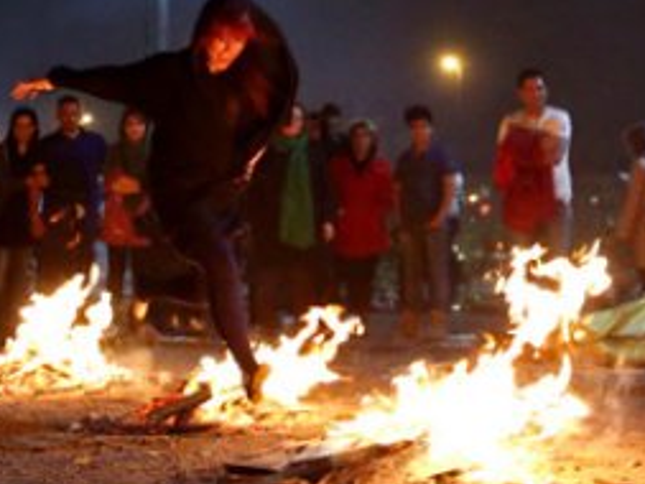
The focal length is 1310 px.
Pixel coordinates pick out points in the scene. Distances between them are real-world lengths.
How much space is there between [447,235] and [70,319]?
4.68 m

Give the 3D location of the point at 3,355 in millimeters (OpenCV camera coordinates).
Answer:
(-2065, 737, 9126)

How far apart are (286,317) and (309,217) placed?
1.88m

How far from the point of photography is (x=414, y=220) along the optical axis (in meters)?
12.6

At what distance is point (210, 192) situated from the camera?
755 centimetres

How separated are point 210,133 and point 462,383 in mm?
2056

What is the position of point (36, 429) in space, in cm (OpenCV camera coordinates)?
(-149, 99, 735)

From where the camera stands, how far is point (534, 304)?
10.8 m

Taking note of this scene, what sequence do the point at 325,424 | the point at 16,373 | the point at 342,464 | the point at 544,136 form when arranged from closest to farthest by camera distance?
the point at 342,464 < the point at 325,424 < the point at 16,373 < the point at 544,136

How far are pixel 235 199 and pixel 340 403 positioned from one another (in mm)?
1420

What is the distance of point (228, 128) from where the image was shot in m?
7.56

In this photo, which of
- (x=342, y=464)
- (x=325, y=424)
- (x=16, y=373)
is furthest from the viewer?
(x=16, y=373)

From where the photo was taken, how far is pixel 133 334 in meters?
12.3

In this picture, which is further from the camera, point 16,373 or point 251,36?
point 16,373

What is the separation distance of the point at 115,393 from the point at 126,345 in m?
3.04

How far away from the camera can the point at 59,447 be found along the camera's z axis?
6.73 meters

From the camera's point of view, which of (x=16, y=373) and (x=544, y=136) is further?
(x=544, y=136)

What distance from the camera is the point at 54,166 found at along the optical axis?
1246 centimetres

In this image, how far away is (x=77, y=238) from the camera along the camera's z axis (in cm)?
1250

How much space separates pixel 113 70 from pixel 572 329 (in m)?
4.73

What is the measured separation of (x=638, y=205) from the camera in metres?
12.6

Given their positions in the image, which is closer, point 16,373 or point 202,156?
point 202,156

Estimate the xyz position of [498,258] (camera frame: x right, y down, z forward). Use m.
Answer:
(2.63, 0.26, 19.50)
